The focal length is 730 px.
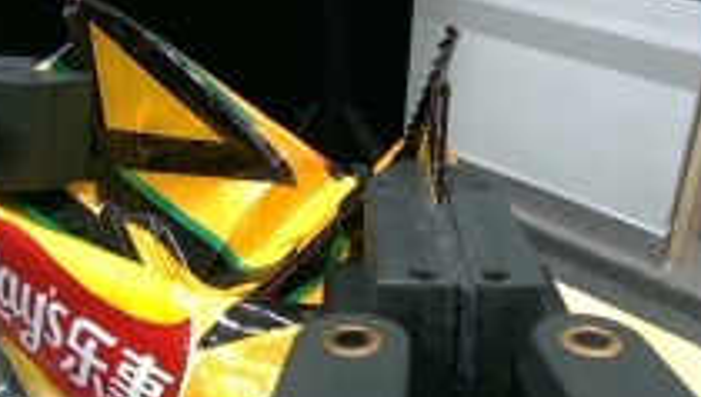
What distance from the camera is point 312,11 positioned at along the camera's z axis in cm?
154.9

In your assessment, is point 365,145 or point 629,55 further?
point 365,145

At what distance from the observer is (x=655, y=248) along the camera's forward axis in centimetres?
157.7

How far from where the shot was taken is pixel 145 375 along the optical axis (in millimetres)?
102

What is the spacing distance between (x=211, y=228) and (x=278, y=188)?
0.060ft

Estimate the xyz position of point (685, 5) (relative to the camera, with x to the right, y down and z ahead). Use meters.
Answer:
(0.626, -0.361, 1.326)

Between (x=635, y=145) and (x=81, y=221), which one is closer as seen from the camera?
(x=81, y=221)

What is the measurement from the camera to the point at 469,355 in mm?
81

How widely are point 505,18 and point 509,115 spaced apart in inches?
9.00

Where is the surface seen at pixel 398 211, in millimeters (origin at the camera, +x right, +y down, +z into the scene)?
(7, 2, 99)

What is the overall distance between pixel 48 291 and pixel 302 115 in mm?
1560

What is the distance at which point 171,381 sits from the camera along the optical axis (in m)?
0.100

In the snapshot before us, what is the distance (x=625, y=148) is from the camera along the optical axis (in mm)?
1530

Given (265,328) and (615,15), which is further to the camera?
(615,15)

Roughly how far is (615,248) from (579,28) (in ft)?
1.647

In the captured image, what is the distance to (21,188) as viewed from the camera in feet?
0.486

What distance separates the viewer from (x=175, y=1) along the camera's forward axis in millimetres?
1444

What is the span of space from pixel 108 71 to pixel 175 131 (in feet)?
0.064

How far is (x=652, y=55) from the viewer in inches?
55.30

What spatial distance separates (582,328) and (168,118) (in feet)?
0.377

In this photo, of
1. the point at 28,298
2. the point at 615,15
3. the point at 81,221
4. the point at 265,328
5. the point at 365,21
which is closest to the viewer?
the point at 265,328

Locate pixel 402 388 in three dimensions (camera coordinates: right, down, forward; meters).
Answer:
(0.005, 0.017, 0.064)

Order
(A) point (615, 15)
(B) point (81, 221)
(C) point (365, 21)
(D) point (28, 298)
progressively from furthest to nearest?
(C) point (365, 21) → (A) point (615, 15) → (B) point (81, 221) → (D) point (28, 298)
